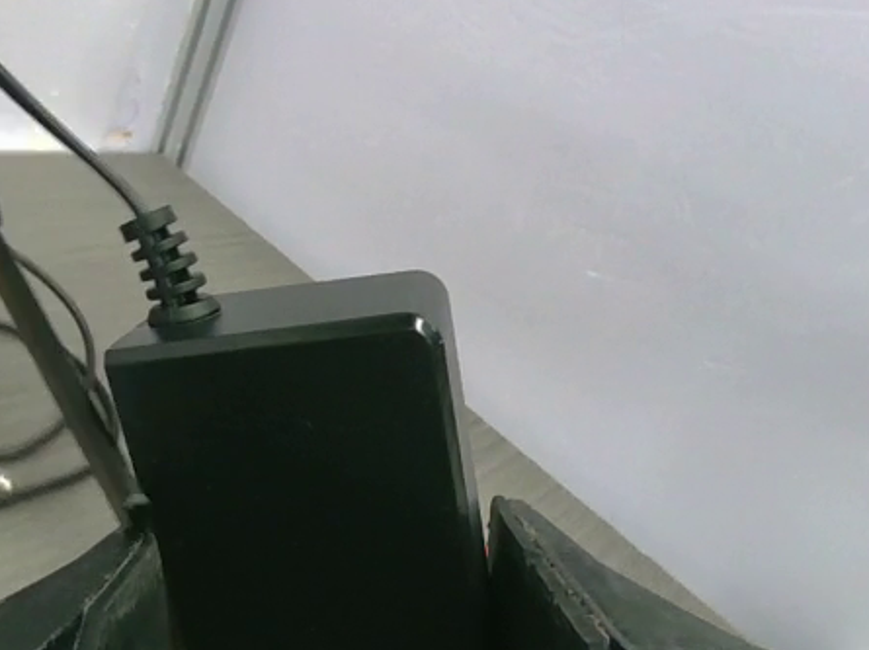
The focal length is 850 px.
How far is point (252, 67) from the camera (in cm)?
75.9
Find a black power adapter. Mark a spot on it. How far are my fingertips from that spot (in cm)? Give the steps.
Where the fingertips would meet: pixel (340, 522), depth ≈ 14.9 cm
Black power adapter: pixel (289, 401), depth ≈ 10.9 cm
Ahead = object depth − fingertip depth = 10.9 − 14.9 = -4.0 cm
Right of the fingertips ≈ -0.6 cm
Down from the fingertips ≈ -2.0 cm
Total distance = √(ahead² + right² + down²) = √((-4.0)² + (-0.6)² + (-2.0)²) = 4.5 cm
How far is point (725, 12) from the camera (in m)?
0.53
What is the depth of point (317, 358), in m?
0.11
